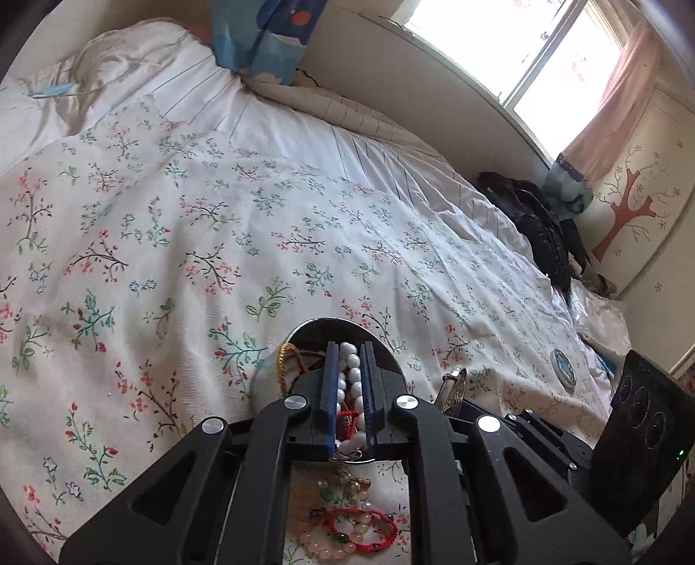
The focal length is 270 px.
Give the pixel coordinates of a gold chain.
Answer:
(282, 354)

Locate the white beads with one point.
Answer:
(352, 374)

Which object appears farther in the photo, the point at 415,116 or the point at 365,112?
the point at 415,116

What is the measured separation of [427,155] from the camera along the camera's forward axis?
0.770 meters

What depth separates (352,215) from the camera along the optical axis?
392 millimetres

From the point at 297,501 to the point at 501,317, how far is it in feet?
1.296

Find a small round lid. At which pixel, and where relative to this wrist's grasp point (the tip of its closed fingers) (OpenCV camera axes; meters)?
(563, 367), offset (0.460, 0.144, 0.273)

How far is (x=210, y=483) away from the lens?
0.046 meters

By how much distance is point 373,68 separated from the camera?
72.0 centimetres

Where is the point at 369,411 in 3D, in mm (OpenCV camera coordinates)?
(8, 42, 81)

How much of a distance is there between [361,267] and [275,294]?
11.7cm

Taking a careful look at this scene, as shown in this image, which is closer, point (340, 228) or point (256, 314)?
point (256, 314)

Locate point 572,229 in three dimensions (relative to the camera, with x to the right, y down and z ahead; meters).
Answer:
(1.286, -0.304, 1.082)

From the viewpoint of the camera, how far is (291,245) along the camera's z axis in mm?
270

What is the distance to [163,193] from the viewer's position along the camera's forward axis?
215 mm

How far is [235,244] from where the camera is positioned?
231 millimetres

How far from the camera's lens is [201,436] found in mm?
60

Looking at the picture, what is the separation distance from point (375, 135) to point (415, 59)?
41.1 cm

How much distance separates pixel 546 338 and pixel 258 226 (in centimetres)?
62.2
